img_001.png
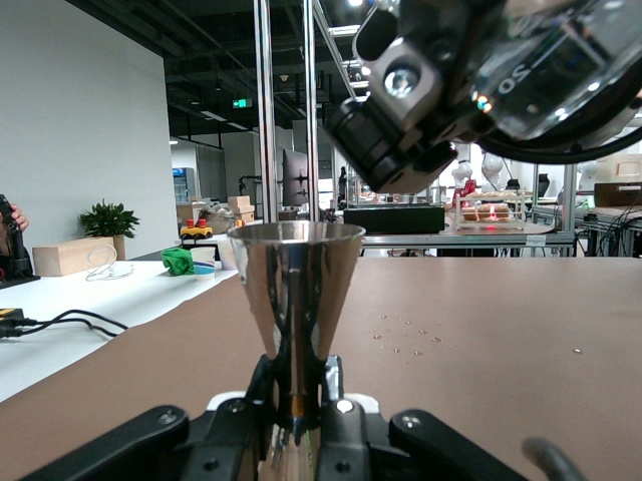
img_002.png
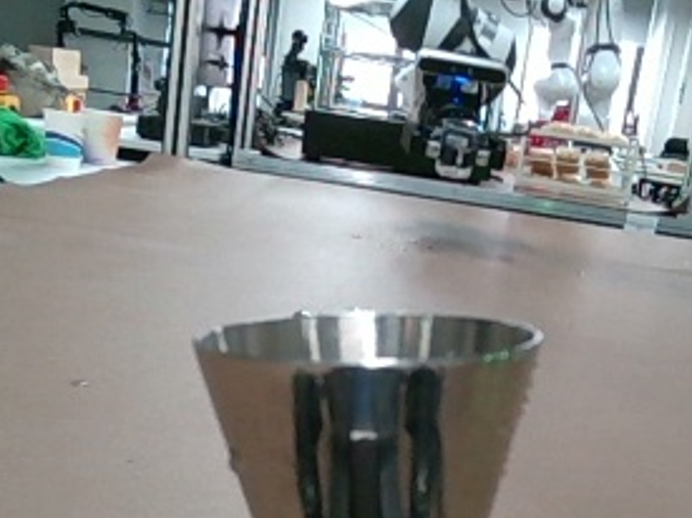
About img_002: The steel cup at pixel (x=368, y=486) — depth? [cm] Estimated at 10.9 centimetres.
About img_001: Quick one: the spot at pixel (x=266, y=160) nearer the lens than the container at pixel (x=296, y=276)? No
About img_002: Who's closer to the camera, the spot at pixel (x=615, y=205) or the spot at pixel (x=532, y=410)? The nearer one is the spot at pixel (x=532, y=410).
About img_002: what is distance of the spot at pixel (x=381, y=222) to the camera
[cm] The depth is 136.0 centimetres.
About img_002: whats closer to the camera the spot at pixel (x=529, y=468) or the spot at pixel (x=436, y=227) The spot at pixel (x=529, y=468), I think.
